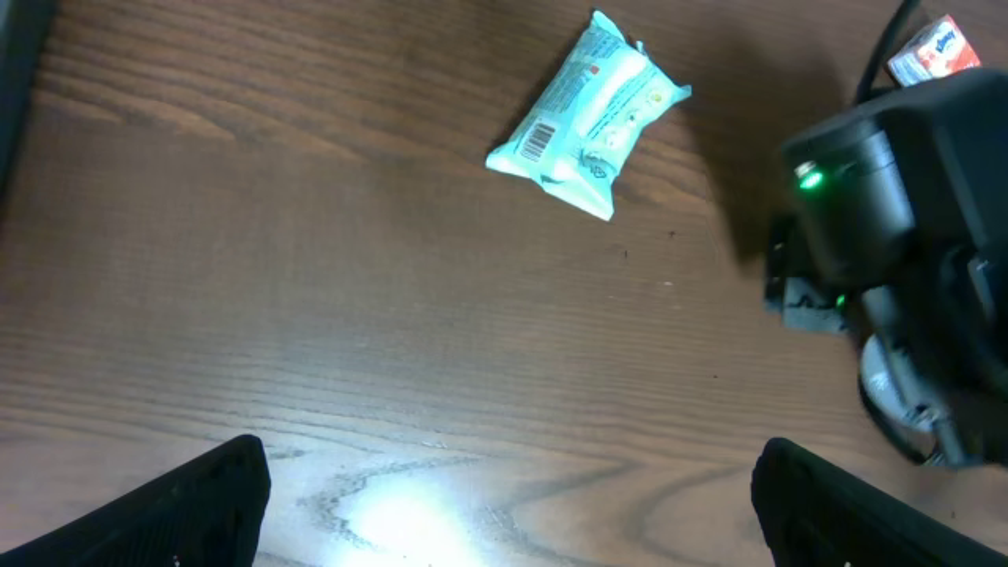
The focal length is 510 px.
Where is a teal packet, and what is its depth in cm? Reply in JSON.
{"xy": [610, 93], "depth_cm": 31.6}
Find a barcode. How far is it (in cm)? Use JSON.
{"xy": [544, 131], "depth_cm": 31.1}
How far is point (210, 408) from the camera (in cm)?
29.9
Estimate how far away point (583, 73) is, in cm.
31.5
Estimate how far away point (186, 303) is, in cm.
29.6
